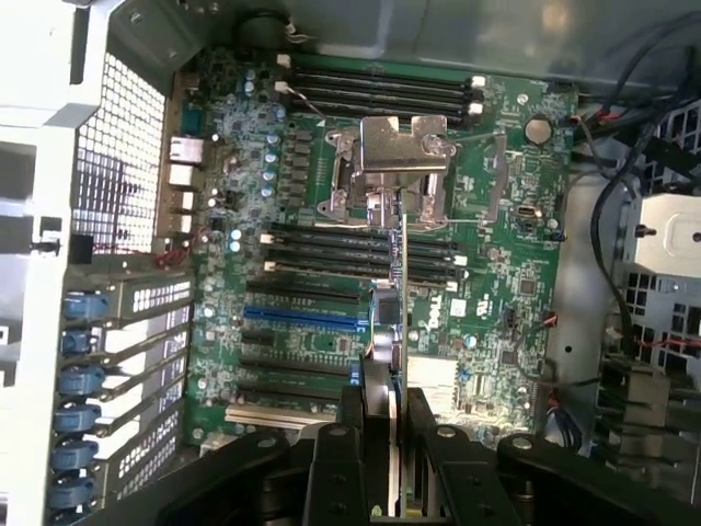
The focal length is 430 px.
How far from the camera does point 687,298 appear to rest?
27.9 cm

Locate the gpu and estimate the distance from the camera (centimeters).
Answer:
[399,318], 14.5 centimeters

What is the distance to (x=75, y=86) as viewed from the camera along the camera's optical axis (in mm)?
205

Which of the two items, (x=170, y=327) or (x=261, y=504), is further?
(x=170, y=327)

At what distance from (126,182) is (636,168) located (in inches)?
14.62

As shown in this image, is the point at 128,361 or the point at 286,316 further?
the point at 286,316

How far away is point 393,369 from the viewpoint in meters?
0.148

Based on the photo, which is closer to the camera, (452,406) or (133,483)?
(133,483)

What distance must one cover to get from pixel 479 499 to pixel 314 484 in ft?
0.099

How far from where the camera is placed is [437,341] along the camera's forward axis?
0.342m

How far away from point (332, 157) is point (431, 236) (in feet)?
0.324

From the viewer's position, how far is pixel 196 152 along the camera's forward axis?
1.020 ft

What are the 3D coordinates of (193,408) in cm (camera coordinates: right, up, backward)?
(-12.7, -11.4, -35.0)

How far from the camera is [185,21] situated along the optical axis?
259mm

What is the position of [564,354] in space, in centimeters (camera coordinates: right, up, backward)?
(17.8, -7.2, -35.4)

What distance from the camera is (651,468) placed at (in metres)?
0.268

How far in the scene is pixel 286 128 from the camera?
13.30 inches

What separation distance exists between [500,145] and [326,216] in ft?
0.444
